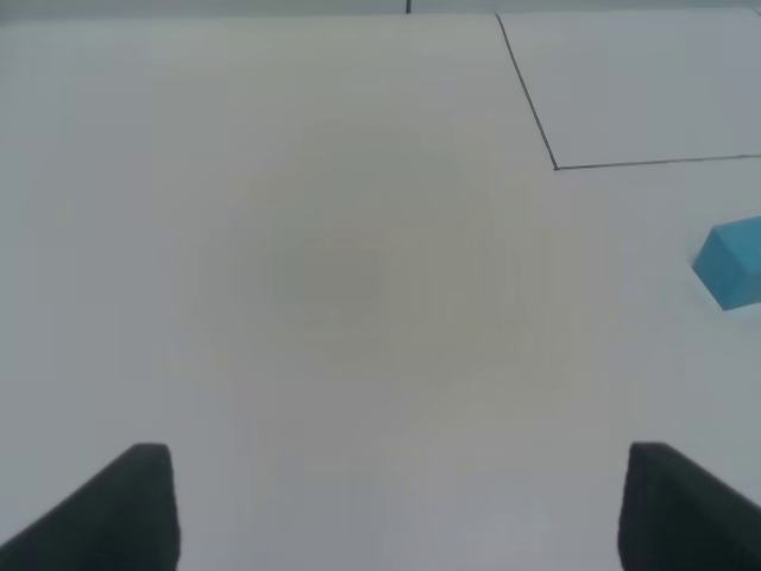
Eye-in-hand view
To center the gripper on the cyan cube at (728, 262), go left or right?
Right
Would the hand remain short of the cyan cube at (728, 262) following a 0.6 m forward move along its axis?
No
